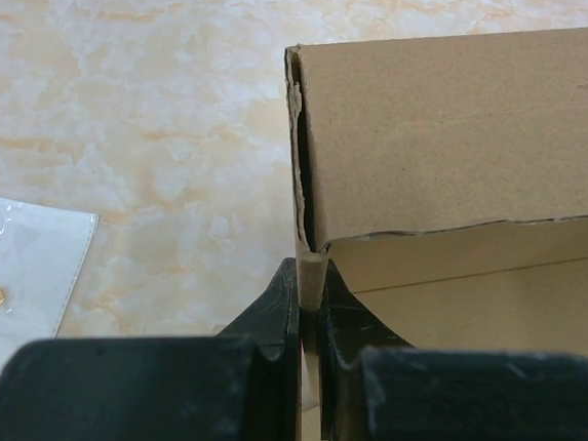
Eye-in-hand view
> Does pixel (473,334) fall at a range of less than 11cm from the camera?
No.
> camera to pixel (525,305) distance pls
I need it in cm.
24.1cm.
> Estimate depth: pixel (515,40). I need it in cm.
9.9cm.
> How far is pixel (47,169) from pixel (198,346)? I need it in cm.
31.4cm.
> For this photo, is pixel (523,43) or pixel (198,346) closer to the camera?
Pixel (198,346).
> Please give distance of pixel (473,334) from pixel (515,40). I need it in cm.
19.6cm.
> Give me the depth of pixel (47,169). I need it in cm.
29.4cm.
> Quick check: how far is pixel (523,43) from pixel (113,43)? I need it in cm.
34.5cm.
